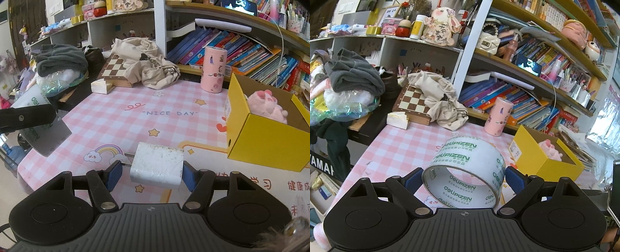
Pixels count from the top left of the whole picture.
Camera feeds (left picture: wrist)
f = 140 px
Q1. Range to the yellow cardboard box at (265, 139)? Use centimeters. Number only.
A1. 20

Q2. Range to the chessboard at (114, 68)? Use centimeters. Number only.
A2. 52

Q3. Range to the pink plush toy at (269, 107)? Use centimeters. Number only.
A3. 21

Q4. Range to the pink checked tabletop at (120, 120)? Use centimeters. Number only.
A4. 38

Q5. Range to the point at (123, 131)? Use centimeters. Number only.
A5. 35

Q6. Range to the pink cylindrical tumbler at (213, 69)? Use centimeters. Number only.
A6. 43

